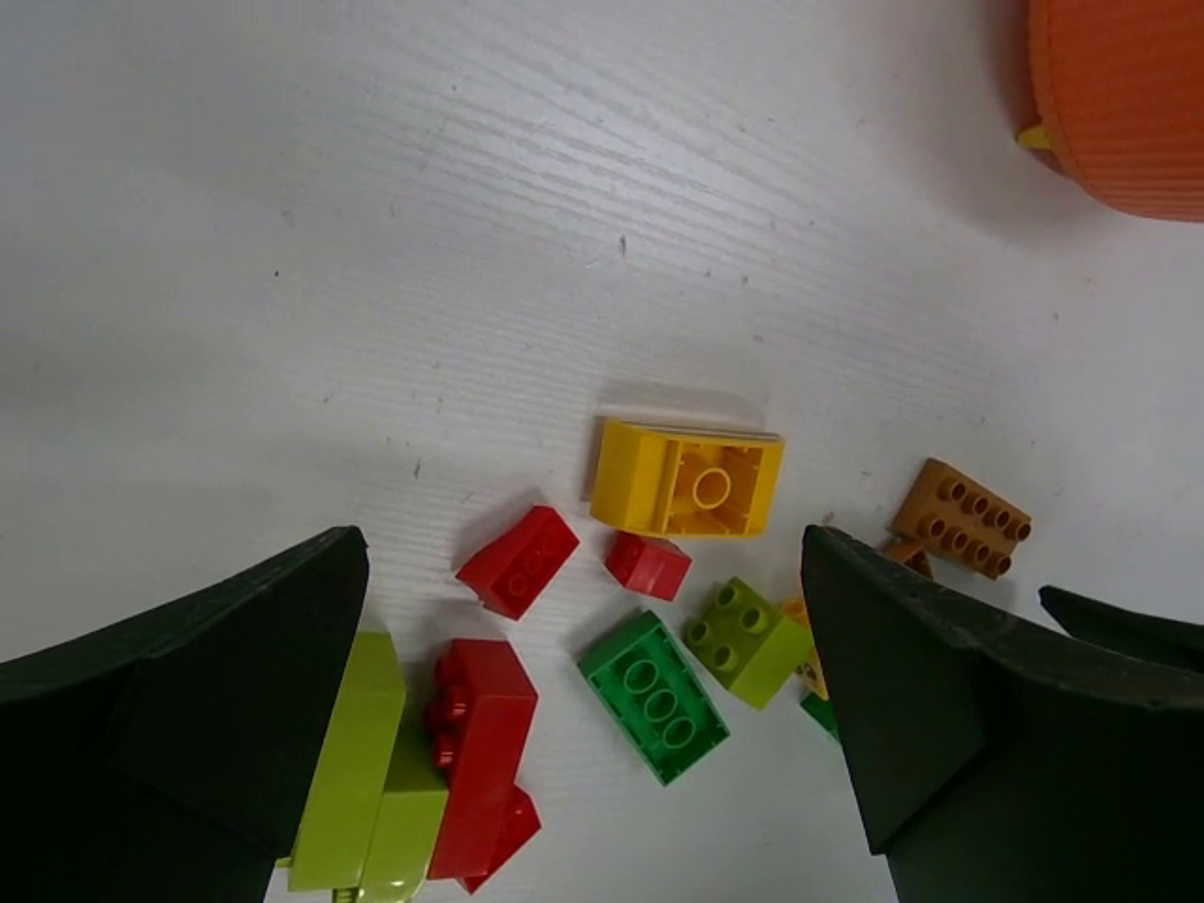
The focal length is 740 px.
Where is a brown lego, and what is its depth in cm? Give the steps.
Position in the image: (950, 512)
Edge pixels: (944, 558), (983, 487)
Apparent size = sqrt((983 - 944)^2 + (558 - 487)^2) = 81 px
Real size: about 3.2 cm
Depth = focal length * real size / apparent size = 740 * 3.2 / 81 = 29.2 cm
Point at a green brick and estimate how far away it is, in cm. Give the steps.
Position in the image: (636, 668)
Edge pixels: (620, 723), (692, 671)
Apparent size = sqrt((692 - 620)^2 + (723 - 671)^2) = 89 px
Real size: about 3.1 cm
Depth = focal length * real size / apparent size = 740 * 3.1 / 89 = 25.8 cm
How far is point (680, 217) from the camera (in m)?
0.22
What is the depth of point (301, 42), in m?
0.17
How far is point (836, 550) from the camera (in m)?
0.13
